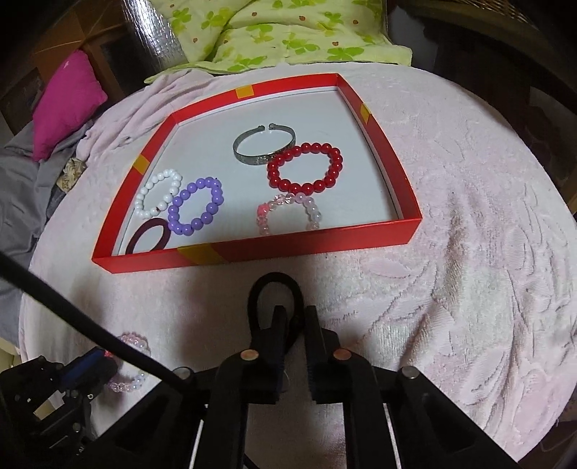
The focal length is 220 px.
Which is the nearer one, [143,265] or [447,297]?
[447,297]

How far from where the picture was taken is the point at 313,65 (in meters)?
0.368

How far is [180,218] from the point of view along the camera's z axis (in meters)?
0.178

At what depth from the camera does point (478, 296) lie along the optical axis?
0.113m

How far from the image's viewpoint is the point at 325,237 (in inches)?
4.96

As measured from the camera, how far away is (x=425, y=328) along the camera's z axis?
0.109m

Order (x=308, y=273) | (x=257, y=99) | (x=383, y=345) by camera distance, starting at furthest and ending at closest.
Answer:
(x=257, y=99)
(x=308, y=273)
(x=383, y=345)

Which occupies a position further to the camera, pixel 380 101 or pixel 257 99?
pixel 257 99

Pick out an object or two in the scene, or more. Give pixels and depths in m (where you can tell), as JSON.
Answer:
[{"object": "red bead bracelet", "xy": [305, 167]}, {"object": "red box", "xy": [324, 241], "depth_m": 0.130}, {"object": "dark maroon ring", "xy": [149, 236]}, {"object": "green quilt", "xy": [273, 32]}, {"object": "white bead bracelet", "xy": [158, 194]}, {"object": "black loop band", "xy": [275, 279]}]

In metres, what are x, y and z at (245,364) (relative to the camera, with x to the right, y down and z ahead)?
(-0.017, 0.040, 0.073)

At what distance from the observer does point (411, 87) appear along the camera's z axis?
26.9cm

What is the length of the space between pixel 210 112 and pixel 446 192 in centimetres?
32.8

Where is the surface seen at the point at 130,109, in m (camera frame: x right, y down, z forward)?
(-0.404, -0.360, 0.350)

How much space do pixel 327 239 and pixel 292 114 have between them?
19.0 cm

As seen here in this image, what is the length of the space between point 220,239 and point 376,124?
163 mm

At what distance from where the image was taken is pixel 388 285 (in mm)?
129

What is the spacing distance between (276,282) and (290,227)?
0.131 ft

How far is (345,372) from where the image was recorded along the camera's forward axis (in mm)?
72
